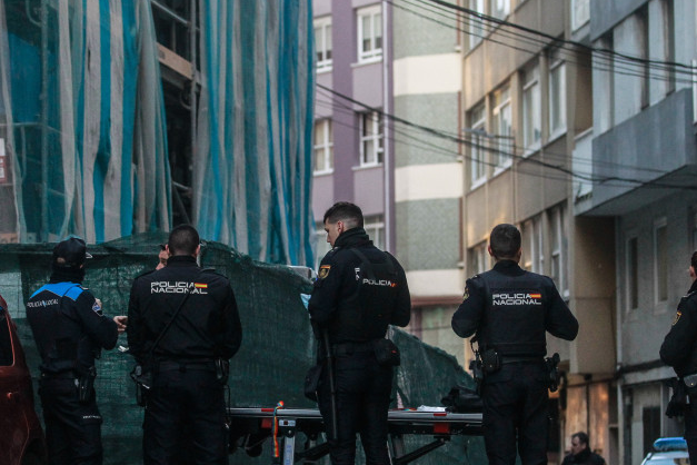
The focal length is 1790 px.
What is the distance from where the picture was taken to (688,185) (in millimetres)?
28998

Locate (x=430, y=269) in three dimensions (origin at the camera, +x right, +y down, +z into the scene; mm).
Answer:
(2305, 1043, 50032)

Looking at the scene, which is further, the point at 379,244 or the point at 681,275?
the point at 379,244

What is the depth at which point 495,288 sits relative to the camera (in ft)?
34.0

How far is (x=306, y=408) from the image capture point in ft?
41.2

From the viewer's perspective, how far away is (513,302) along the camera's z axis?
10.3 metres

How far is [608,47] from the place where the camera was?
33.1 meters

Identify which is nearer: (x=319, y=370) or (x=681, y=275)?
(x=319, y=370)

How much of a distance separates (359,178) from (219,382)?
41.3 m

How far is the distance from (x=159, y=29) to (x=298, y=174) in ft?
16.0

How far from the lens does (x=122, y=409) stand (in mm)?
12402

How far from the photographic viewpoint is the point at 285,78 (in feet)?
89.3

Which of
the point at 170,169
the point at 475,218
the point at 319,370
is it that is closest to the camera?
the point at 319,370

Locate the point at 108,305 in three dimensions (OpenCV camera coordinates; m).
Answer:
(-1.69, 0.51, 12.58)

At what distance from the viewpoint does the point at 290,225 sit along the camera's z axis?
27.0 m

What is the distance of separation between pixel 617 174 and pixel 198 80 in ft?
33.7

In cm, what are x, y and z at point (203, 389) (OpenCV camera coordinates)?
(-84, 92, 1038)

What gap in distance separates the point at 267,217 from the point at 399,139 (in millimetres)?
25930

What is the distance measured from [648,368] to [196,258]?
73.9ft

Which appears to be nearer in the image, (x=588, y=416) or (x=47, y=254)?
(x=47, y=254)

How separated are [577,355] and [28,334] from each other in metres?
22.9

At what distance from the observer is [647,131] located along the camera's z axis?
29.2 metres

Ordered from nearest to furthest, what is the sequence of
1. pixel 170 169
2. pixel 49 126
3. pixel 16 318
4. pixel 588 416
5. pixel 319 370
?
pixel 319 370, pixel 16 318, pixel 49 126, pixel 170 169, pixel 588 416
